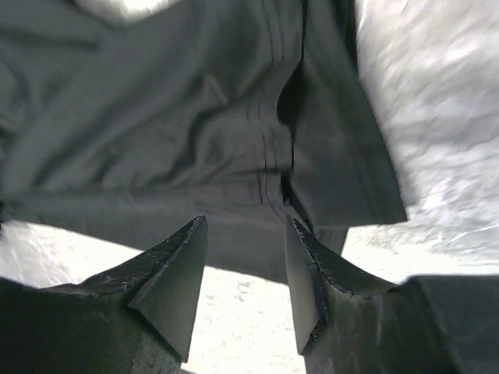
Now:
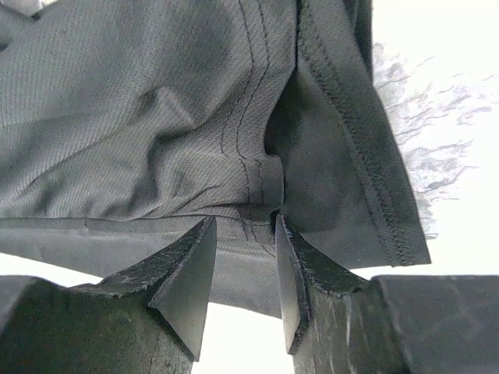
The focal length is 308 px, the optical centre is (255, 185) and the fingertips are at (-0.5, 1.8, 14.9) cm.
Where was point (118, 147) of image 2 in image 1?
[168, 123]
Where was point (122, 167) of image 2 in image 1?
[168, 141]
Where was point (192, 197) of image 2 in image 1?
[221, 166]
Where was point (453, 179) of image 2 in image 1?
[425, 151]
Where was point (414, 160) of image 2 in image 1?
[395, 135]
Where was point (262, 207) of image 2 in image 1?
[276, 173]
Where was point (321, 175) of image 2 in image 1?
[322, 146]
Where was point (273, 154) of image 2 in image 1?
[284, 126]
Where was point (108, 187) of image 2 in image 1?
[155, 159]
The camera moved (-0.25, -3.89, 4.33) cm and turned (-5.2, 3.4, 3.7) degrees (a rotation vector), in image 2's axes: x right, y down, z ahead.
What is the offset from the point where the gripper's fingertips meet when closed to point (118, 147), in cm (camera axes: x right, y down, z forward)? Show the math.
Match in image 1: (168, 123)
Lens distortion: small
Corrected for the turn = (168, 123) rotated by (5.2, -3.4, -3.7) degrees = (141, 98)
Parallax in y = 98 - 147 = -49 px
Pixels from centre = 98 - 185 = -87 px
Depth = (focal length * move down - pixels from centre * move ahead) / parallax = (308 * (-3.89) - (-87) * 4.33) / (-49) = (-1198.12 - (-376.71)) / (-49) = -821.41 / (-49) = 16.8 cm
Right of the camera = (x - centre x) * depth / focal length = (118 - 255) * 16.8 / 308 = -7.5 cm
Down from the camera = (y - centre y) * depth / focal length = (147 - 185) * 16.8 / 308 = -2.1 cm
Offset = (right, down, depth) - fingertips = (-7.5, -2.1, 16.8) - (-0.5, 1.8, 14.9) = (-7.0, -3.9, 1.9) cm
Would the fingertips close on that exact spot? no
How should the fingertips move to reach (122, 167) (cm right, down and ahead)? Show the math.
Match in image 1: (168, 141)
Lens distortion: small
Corrected for the turn = (168, 141) rotated by (5.2, -3.4, -3.7) degrees = (143, 117)
Parallax in y = 117 - 167 = -50 px
Pixels from centre = 117 - 185 = -68 px
Depth = (focal length * move down - pixels from centre * move ahead) / parallax = (308 * (-3.89) - (-68) * 4.33) / (-50) = (-1198.12 - (-294.44)) / (-50) = -903.68 / (-50) = 18.1 cm
Right of the camera = (x - centre x) * depth / focal length = (122 - 255) * 18.1 / 308 = -7.8 cm
Down from the camera = (y - centre y) * depth / focal length = (167 - 185) * 18.1 / 308 = -1.1 cm
Offset = (right, down, depth) - fingertips = (-7.8, -1.1, 18.1) - (-0.5, 1.8, 14.9) = (-7.3, -2.9, 3.2) cm
Would the fingertips close on that exact spot? no
